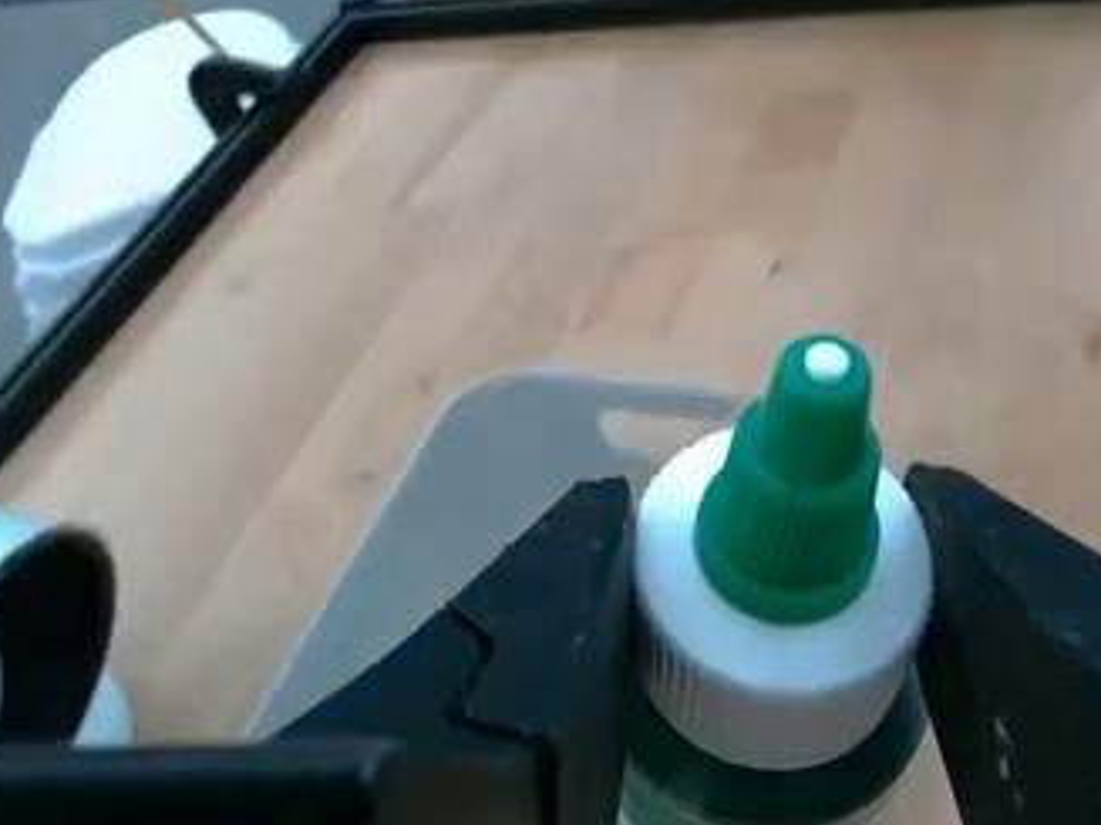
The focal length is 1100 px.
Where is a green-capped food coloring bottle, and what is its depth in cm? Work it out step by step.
Location: (779, 577)
Endpoints: (637, 615), (919, 633)
Size in pixels = √((919 − 637)² + (633 − 615)²) = 283 px
Actual size ≈ 2.3 cm
Depth = focal length × actual size / size in pixels = 1100 × 2.3 / 283 = 8.9 cm
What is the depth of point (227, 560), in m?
0.43
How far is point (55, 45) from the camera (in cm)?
334.1
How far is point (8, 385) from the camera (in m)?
0.53
